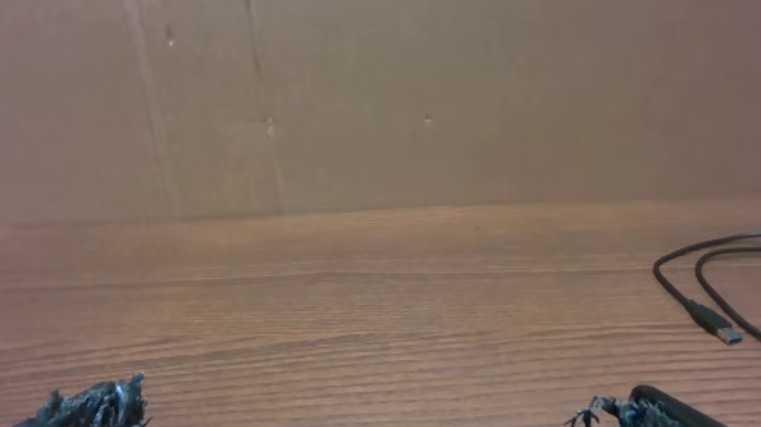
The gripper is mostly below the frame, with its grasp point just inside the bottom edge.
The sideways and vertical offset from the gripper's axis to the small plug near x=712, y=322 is 252 mm right and 153 mm down.
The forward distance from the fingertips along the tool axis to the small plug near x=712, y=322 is 245 mm.
